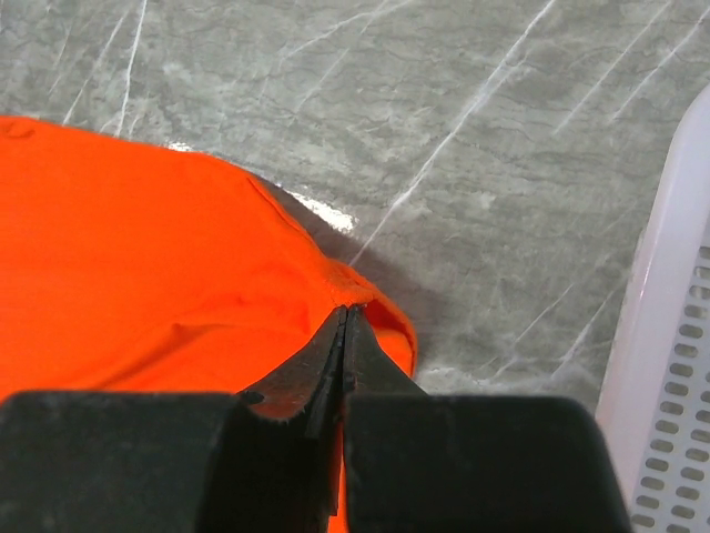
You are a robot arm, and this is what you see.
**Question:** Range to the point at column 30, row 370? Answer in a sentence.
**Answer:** I'd estimate 26.8 cm.

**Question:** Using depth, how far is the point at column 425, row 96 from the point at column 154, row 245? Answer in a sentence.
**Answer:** My estimate is 17.4 cm.

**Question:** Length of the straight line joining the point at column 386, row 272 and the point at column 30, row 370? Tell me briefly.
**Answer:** Best guess: 23.0 cm.

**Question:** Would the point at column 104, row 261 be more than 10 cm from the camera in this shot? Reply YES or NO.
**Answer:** YES

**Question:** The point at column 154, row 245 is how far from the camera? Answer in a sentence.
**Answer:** It's 25.1 cm away.

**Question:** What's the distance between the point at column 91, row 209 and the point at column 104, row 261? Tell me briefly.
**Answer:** Around 3.3 cm, point to point.

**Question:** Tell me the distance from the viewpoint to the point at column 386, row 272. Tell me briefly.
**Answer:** Close to 23.5 cm.

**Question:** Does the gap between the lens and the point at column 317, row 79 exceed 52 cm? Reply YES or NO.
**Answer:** NO

